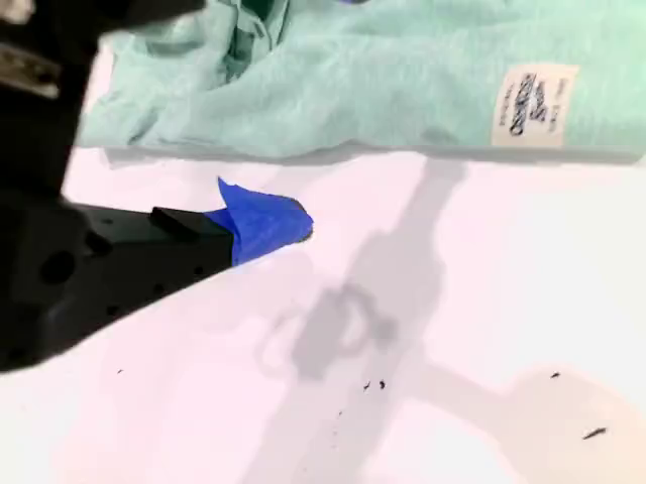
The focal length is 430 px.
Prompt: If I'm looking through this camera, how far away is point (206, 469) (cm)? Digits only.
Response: 22.2

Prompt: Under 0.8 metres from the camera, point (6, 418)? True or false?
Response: true

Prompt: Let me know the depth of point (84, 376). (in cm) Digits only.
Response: 27.7

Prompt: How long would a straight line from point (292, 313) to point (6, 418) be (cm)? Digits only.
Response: 26.9

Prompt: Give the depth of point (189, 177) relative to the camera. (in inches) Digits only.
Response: 9.3

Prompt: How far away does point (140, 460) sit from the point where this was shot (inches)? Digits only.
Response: 9.7

